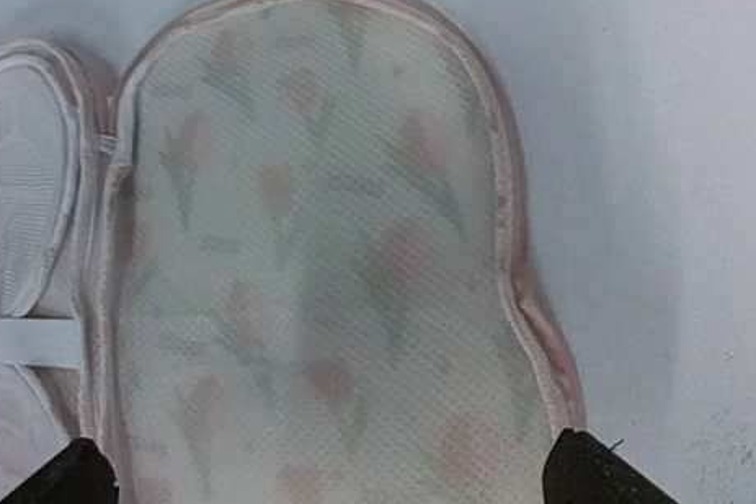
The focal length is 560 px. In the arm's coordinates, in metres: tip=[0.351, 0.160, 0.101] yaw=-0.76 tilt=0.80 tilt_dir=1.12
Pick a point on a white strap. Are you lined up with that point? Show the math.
White strap: pixel (8, 341)
Going straight down, the gripper lands at: (424, 414)
Gap right in the image ≈ -0.193 m
Gap up in the image ≈ 0.023 m
Image right, in the arm's axes = (cos(yaw), sin(yaw)) = (cos(-0.76), sin(-0.76)) = (0.725, -0.689)
Image up, in the arm's axes = (-sin(yaw), cos(yaw)) = (0.689, 0.725)
Move = gap right · image right + gap up · image up = -0.193 · (0.725, -0.689) + 0.023 · (0.689, 0.725) = (-0.124, 0.150) m
New position = tip + move = (0.351, 0.160) + (-0.124, 0.150) = (0.227, 0.310) m
Distance to move = √((-0.124)² + 0.150²) = 0.195 m
Lined up (within 0.02 m)? 0.195 ≥ 0.02, so no
